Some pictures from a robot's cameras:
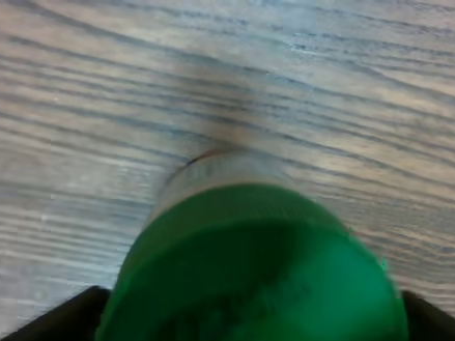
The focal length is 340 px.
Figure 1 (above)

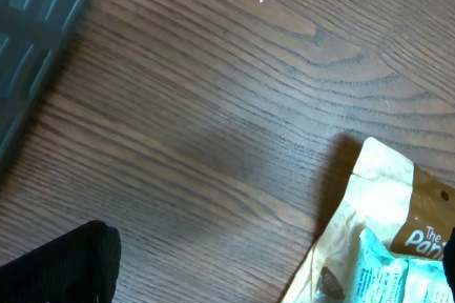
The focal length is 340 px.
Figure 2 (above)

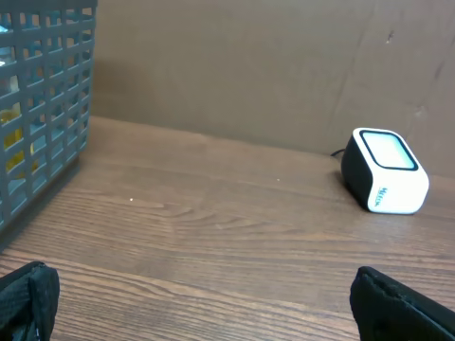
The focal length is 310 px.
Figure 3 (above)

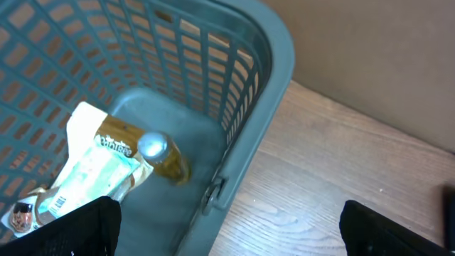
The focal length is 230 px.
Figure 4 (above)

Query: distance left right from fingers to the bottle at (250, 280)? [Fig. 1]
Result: right by 0.1 cm
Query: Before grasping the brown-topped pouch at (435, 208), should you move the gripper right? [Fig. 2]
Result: yes
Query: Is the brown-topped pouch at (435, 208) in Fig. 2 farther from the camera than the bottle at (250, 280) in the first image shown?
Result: yes
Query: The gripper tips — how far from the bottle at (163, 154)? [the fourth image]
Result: 16.7 cm
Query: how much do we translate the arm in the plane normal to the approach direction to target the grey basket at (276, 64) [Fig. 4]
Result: right by 3.9 cm, up by 3.7 cm
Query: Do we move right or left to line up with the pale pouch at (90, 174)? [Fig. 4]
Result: left
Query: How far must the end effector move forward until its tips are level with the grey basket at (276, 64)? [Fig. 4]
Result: 11.6 cm
